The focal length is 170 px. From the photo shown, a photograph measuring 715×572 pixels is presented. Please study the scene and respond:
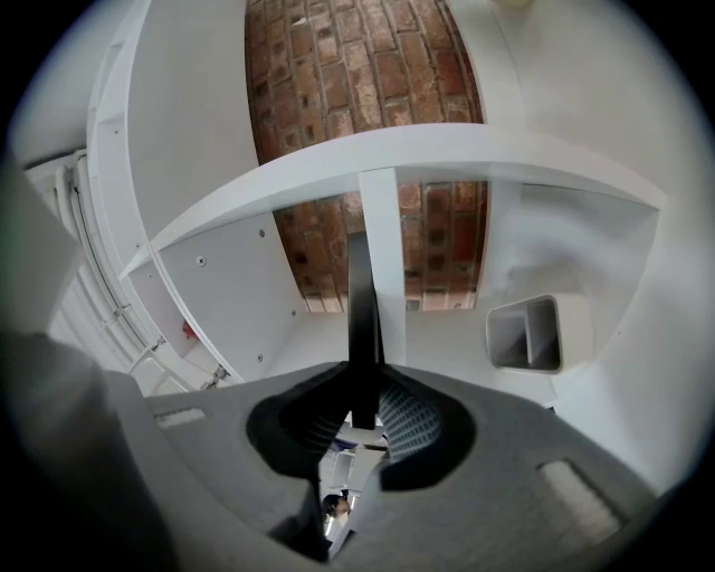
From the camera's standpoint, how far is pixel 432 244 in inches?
14.78

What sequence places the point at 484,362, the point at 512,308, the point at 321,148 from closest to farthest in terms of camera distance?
the point at 321,148 → the point at 512,308 → the point at 484,362

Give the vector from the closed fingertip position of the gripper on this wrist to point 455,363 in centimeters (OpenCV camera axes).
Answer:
(16.3, 7.9, 13.3)

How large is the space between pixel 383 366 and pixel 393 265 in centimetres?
6.8

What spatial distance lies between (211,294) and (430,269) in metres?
0.448

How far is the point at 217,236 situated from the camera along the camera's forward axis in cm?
20.0

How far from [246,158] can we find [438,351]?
20.37 inches

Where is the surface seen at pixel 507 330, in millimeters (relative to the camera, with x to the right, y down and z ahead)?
(229, 73, 208)

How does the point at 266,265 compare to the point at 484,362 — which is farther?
the point at 266,265

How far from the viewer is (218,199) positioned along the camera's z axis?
7.7 cm

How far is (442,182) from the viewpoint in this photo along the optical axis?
30.3cm

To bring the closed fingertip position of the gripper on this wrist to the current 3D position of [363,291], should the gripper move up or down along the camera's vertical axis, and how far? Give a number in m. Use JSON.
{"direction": "up", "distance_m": 0.048}

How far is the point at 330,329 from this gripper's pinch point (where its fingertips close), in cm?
27.4

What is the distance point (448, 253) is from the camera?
37.9 cm

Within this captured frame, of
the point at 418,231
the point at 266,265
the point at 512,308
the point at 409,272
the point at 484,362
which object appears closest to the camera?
the point at 512,308

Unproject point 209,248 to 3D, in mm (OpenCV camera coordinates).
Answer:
(-212, -49, 190)

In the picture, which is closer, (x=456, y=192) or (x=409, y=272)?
(x=456, y=192)

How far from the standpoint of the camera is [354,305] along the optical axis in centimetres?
11.1

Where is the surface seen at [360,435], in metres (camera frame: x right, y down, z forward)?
(0.001, 0.412, 0.367)

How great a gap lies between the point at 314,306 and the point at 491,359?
0.487 m

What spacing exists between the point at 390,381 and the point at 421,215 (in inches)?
13.88

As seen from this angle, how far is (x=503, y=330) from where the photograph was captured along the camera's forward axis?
21.7 centimetres

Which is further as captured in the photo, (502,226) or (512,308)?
(502,226)

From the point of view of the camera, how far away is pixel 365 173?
0.208ft

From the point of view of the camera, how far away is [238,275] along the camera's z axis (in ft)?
0.793

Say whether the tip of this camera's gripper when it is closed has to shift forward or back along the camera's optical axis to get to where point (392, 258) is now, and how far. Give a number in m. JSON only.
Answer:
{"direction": "back", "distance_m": 0.024}

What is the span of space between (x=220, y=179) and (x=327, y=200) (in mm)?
226
